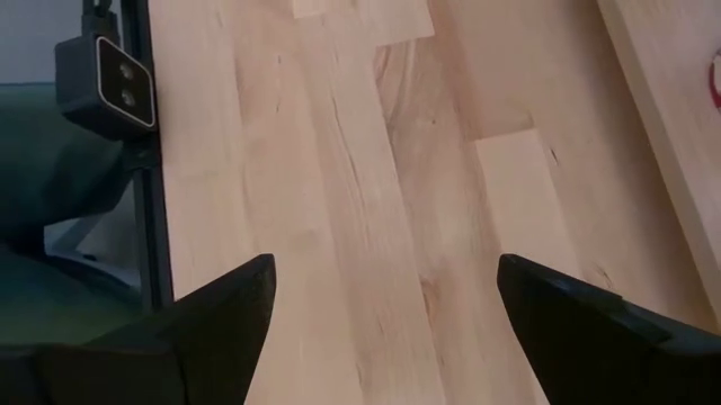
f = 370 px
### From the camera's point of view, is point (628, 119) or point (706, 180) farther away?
point (628, 119)

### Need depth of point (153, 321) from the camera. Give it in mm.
65 millimetres

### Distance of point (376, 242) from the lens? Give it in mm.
222 millimetres

